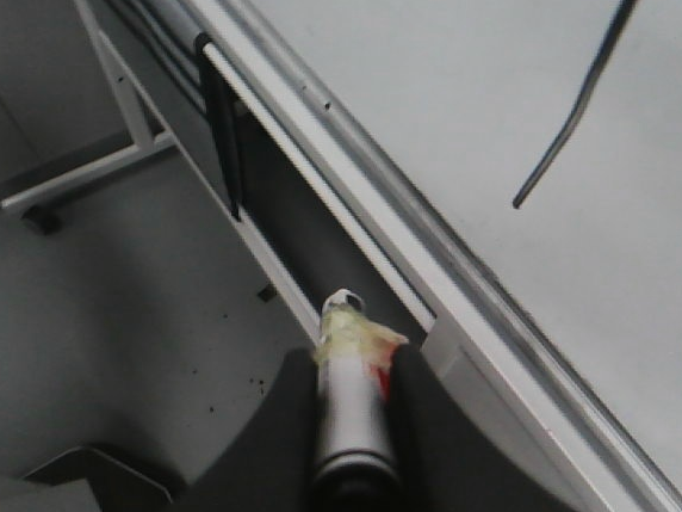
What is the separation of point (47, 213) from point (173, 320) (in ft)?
1.186

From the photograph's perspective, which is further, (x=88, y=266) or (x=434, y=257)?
(x=88, y=266)

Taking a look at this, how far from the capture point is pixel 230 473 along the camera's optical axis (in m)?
0.073

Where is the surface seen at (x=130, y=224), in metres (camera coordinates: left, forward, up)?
(0.452, 1.271, 0.067)

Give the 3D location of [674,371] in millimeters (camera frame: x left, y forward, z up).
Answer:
(-113, 198, -39)

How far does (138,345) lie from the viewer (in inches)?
45.04

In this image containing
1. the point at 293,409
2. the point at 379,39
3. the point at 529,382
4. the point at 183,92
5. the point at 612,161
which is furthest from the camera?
the point at 183,92

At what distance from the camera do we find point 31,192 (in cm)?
120.1

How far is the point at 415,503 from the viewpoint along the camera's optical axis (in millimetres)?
75

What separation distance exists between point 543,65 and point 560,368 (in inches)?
5.24

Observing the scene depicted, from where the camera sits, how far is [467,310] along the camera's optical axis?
311mm

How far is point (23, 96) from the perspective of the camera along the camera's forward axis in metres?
1.017

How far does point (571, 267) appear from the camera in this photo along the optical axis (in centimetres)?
21.5

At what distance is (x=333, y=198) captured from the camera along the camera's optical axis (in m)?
0.408

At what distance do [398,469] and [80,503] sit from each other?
2.747 feet

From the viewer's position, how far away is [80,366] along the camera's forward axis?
1.116m

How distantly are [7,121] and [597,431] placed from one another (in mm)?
1100

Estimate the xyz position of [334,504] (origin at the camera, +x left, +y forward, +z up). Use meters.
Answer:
(0.001, 0.078, -0.032)

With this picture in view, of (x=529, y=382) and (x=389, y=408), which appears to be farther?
(x=529, y=382)

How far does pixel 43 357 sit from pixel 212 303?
1.043 feet

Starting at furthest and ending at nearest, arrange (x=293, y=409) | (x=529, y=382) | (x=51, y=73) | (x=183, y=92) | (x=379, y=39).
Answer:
(x=51, y=73) → (x=183, y=92) → (x=529, y=382) → (x=379, y=39) → (x=293, y=409)

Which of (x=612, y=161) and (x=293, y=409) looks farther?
(x=612, y=161)

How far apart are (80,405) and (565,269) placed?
3.464ft
